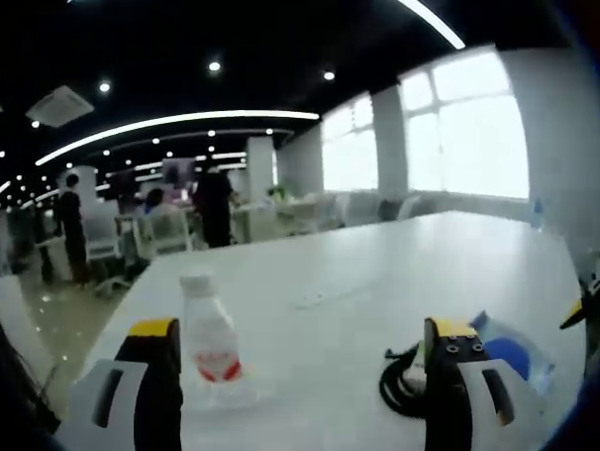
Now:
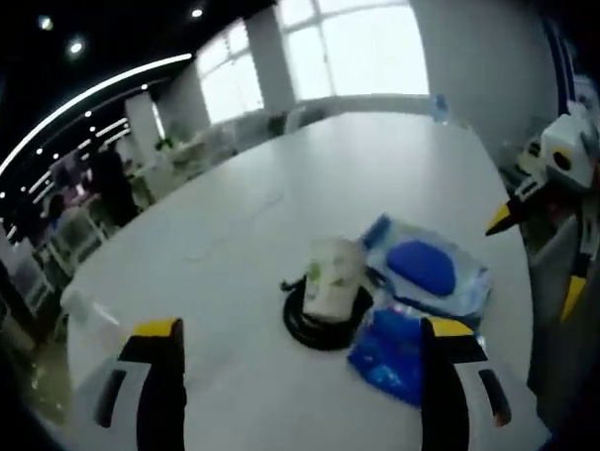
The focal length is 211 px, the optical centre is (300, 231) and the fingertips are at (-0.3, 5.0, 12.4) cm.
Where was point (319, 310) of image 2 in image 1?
[418, 377]
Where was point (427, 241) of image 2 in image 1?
[514, 339]
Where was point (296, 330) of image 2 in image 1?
[388, 396]
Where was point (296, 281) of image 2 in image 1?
[403, 353]
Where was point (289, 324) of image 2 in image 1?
[383, 390]
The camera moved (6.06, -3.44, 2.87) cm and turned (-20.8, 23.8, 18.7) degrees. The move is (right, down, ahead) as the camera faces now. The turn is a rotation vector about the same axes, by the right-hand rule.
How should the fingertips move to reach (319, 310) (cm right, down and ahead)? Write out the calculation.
In image 1: (418, 377)
Lens distortion: too large to triangulate
Estimated depth ≈ 19.9 cm
Right of the camera ≈ 1.8 cm
Down from the camera ≈ 7.9 cm
From the fingertips = (right, down, depth) − fingertips = (1.8, 7.9, 19.9) − (-0.3, 5.0, 12.4) = (2.1, 2.9, 7.5) cm
Would the fingertips close on that exact spot? no
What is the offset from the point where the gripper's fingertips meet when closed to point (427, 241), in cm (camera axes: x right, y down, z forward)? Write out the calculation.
In image 1: (514, 339)
Lens distortion: too large to triangulate
Estimated depth ≈ 28.2 cm
Right of the camera ≈ 19.4 cm
Down from the camera ≈ 1.6 cm
From the fingertips = (right, down, depth) − fingertips = (19.4, 1.6, 28.2) − (-0.3, 5.0, 12.4) = (19.7, -3.4, 15.8) cm
Would the fingertips close on that exact spot? no
